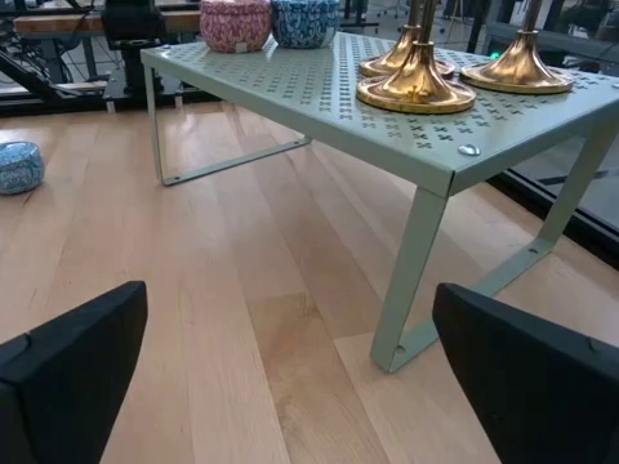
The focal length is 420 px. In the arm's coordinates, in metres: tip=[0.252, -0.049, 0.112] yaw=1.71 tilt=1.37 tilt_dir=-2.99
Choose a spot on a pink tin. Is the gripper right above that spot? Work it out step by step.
Pink tin: at (236, 26)
Where the gripper would land: below the image
Error right in the image ≈ -0.029 m
Error up in the image ≈ 0.306 m
Image right, in the arm's axes = (cos(yaw), sin(yaw)) = (cos(1.71), sin(1.71)) = (-0.139, 0.990)
Image up, in the arm's axes = (-sin(yaw), cos(yaw)) = (-0.990, -0.139)
Move = error right * image right + error up * image up = -0.029 * (-0.139, 0.990) + 0.306 * (-0.990, -0.139) = (-0.299, -0.071) m
Goal = tip + move = (0.252, -0.049) + (-0.299, -0.071) = (-0.047, -0.120) m
Length of the move = sqrt((-0.299)^2 + (-0.071)^2) = 0.307 m
Lined up (within 0.02 m)? 0.307 >= 0.02, so no
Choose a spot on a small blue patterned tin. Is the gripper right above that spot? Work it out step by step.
Small blue patterned tin: at (9, 161)
Where the gripper would land: below the image
Error right in the image ≈ -0.261 m
Error up in the image ≈ 0.306 m
Image right, in the arm's axes = (cos(yaw), sin(yaw)) = (cos(1.71), sin(1.71)) = (-0.139, 0.990)
Image up, in the arm's axes = (-sin(yaw), cos(yaw)) = (-0.990, -0.139)
Move = error right * image right + error up * image up = -0.261 * (-0.139, 0.990) + 0.306 * (-0.990, -0.139) = (-0.267, -0.301) m
Goal = tip + move = (0.252, -0.049) + (-0.267, -0.301) = (-0.015, -0.350) m
Length of the move = sqrt((-0.267)^2 + (-0.301)^2) = 0.402 m
Lined up (within 0.02 m)? 0.402 >= 0.02, so no
